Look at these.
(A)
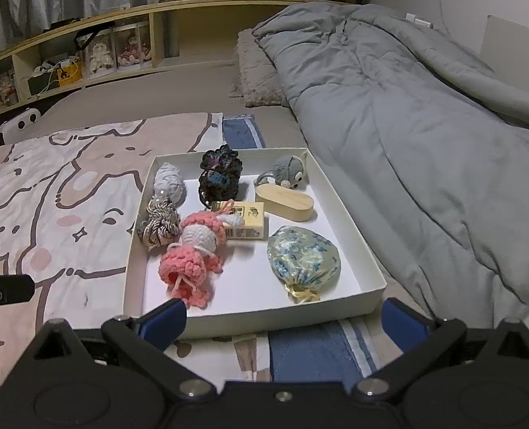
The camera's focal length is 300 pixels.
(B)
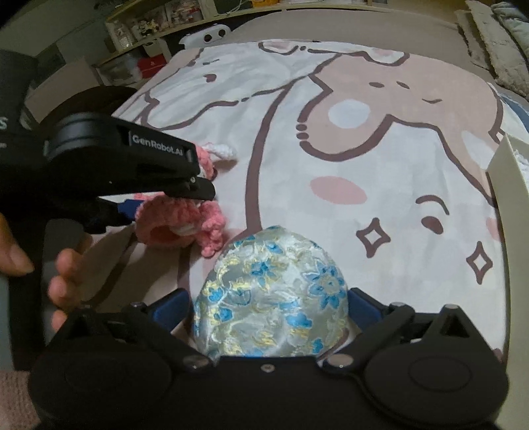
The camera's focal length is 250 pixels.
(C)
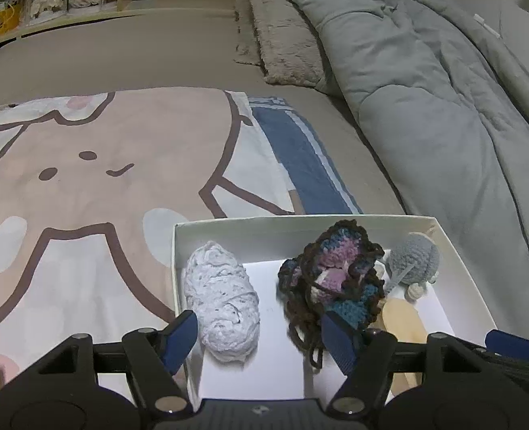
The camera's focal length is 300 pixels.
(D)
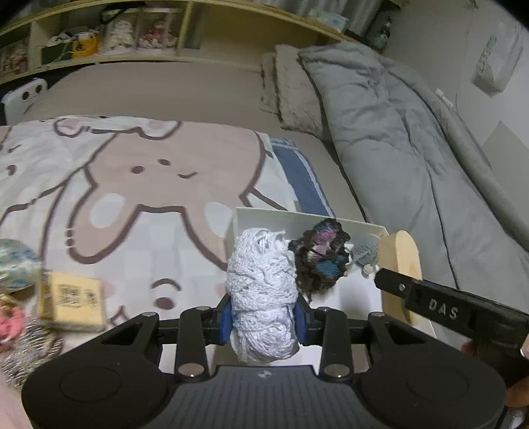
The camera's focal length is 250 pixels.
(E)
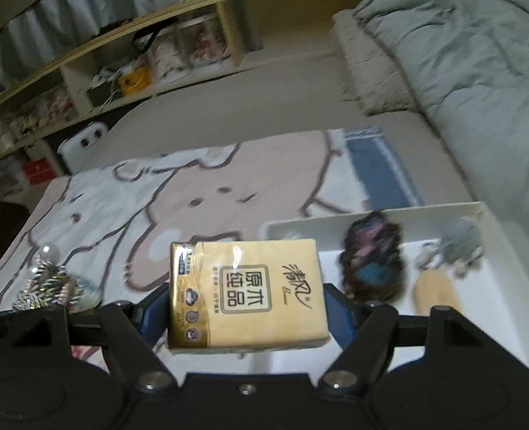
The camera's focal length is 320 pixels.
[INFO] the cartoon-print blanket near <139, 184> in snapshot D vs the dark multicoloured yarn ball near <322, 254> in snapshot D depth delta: 45 millimeters
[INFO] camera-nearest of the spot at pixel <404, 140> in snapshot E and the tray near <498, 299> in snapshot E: the tray near <498, 299> in snapshot E
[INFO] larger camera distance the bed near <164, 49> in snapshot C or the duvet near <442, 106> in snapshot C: the bed
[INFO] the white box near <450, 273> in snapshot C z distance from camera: 267 millimeters
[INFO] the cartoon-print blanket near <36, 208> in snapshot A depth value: 457 millimeters
